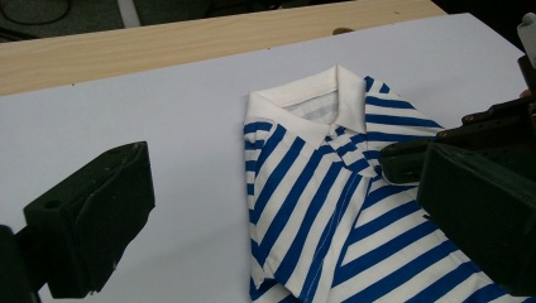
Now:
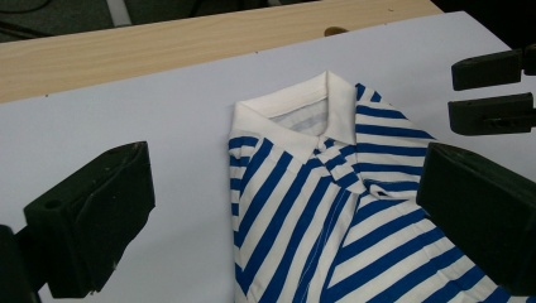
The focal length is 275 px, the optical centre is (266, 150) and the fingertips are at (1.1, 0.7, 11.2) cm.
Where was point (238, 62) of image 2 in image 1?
[251, 57]
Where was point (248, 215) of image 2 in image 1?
[263, 194]
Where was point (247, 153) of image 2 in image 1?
[262, 137]
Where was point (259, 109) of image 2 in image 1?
[273, 98]
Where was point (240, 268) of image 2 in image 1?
[256, 243]
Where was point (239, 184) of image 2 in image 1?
[254, 166]
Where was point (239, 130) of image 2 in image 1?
[254, 117]
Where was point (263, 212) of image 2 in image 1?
[278, 191]
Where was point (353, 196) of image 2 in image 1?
[364, 179]
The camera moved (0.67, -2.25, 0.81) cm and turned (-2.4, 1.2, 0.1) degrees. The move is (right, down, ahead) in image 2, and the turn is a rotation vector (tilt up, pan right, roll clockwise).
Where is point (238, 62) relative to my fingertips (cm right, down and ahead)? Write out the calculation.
Match in image 1: (251, 57)
Lens distortion: small
Without the rotation = (251, 57) rotated by (2.4, -1.2, -0.1) degrees = (245, 44)
Disparity in y = 44 − 62 = -18 px
Pixels from centre = 44 − 150 = -106 px
Depth = (focal length × move down − pixels from centre × move ahead) / disparity = (275 × (-2.25) − (-106) × 0.81) / (-18) = (-618.75 − (-85.86)) / (-18) = -532.89 / (-18) = 29.6 cm
Right of the camera ≈ -3.1 cm
Down from the camera ≈ -9.6 cm
Offset = (right, down, depth) − fingertips = (-3.1, -9.6, 29.6) − (1.1, 0.7, 11.2) = (-4.2, -10.3, 18.4) cm
Is that point where the fingertips would close? no
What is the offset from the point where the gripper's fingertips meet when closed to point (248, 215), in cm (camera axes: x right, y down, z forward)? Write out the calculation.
Match in image 1: (263, 194)
Lens distortion: small
Without the rotation = (263, 194) rotated by (2.4, -1.2, -0.1) degrees = (257, 182)
Disparity in y = 182 − 215 = -33 px
Pixels from centre = 182 − 150 = 32 px
Depth = (focal length × move down − pixels from centre × move ahead) / disparity = (275 × (-2.25) − 32 × 0.81) / (-33) = (-618.75 − 25.92) / (-33) = -644.67 / (-33) = 19.5 cm
Right of the camera = (x − centre x) × depth / focal length = (248 − 266) × 19.5 / 275 = -1.3 cm
Down from the camera = (y − centre y) × depth / focal length = (215 − 150) × 19.5 / 275 = 4.6 cm
Offset = (right, down, depth) − fingertips = (-1.3, 4.6, 19.5) − (1.1, 0.7, 11.2) = (-2.4, 3.9, 8.3) cm
Is that point where the fingertips would close? no
